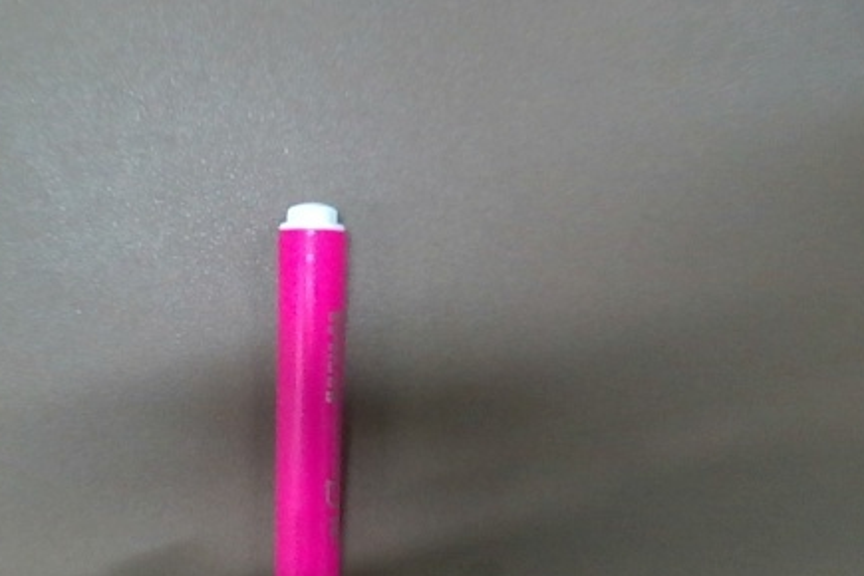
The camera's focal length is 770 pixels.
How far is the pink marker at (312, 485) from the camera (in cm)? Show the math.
Physical span ≈ 1.5 cm
Endpoints: (277, 485), (340, 486)
Apparent span = √((340 - 277)² + (486 - 485)²) = 63 px
Distance from the camera = focal length × physical span / apparent span = 770 × 1.5 / 63 = 18.3 cm
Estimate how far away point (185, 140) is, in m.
0.180
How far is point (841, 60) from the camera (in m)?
0.189
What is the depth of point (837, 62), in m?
0.189
